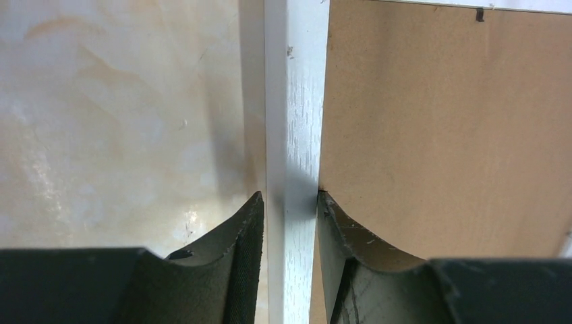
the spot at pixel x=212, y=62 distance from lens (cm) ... 12.3
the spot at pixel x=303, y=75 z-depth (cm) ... 11.9
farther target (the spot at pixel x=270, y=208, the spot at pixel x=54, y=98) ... spot at pixel x=270, y=208
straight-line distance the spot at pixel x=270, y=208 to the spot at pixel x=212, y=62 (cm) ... 7.4
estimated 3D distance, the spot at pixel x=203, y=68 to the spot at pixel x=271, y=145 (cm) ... 4.4
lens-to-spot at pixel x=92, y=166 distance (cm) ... 12.2
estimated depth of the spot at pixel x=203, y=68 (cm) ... 12.3
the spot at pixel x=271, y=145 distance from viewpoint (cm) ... 13.6
